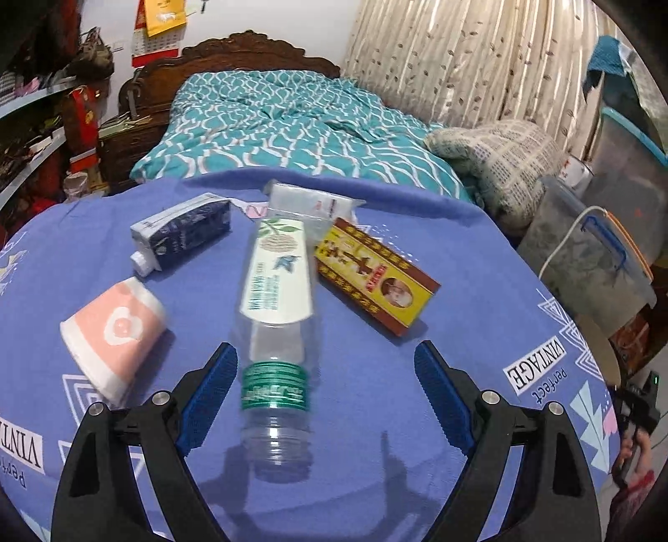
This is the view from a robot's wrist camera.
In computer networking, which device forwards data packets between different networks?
A router.
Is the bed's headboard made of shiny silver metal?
No, it appears to be dark carved wood.
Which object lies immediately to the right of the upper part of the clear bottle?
A yellow and brown box lies immediately to the right of the bottle's upper part.
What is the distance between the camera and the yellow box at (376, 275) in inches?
9.0 inches
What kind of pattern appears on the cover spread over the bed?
The bed cover has a pattern of white wavy lines on a teal background.
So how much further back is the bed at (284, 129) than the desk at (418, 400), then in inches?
23.1 inches
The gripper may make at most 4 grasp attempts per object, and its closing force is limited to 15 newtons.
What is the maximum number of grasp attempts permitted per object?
The gripper is permitted at most 4 grasp attempts per object.
